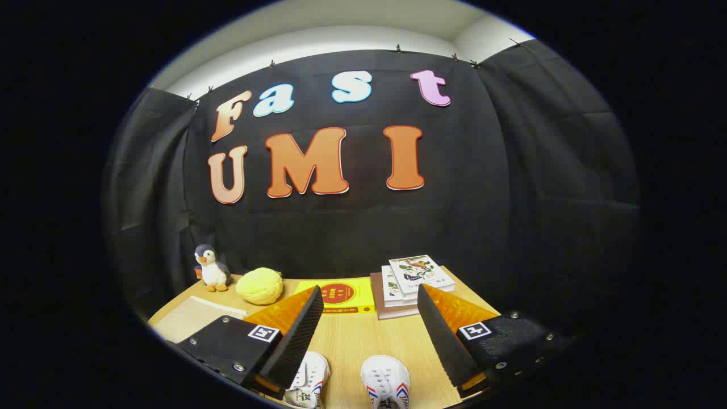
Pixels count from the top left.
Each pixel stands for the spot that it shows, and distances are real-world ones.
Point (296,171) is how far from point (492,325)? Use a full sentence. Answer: Going straight from point (492,325) to point (296,171) covers 836 mm.
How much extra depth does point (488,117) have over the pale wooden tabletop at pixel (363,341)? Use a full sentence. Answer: Behind the pale wooden tabletop at pixel (363,341), at a greater camera distance, sits point (488,117), by 321 mm.
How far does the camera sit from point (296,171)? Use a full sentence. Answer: From where the picture was taken, point (296,171) is about 753 mm away.
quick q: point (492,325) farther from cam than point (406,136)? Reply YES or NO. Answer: NO
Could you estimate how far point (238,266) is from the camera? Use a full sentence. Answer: The camera sees point (238,266) at a depth of 823 mm.
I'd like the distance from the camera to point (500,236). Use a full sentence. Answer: The distance from the camera to point (500,236) is 760 mm.
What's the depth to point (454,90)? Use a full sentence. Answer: The picture puts point (454,90) at a depth of 703 mm.
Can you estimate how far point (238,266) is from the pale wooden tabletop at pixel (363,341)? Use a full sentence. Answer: Measured in 3D, the distance from the pale wooden tabletop at pixel (363,341) to point (238,266) is 867 mm.
